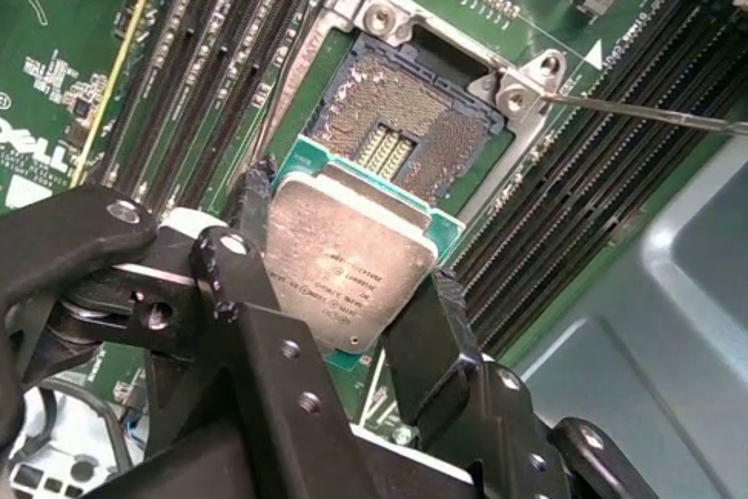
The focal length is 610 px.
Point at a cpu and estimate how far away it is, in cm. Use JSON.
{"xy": [349, 264], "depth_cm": 14.3}
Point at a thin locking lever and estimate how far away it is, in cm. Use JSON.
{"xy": [661, 112], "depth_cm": 13.5}
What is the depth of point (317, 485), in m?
0.066
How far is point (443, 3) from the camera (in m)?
0.167
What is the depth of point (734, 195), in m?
0.184
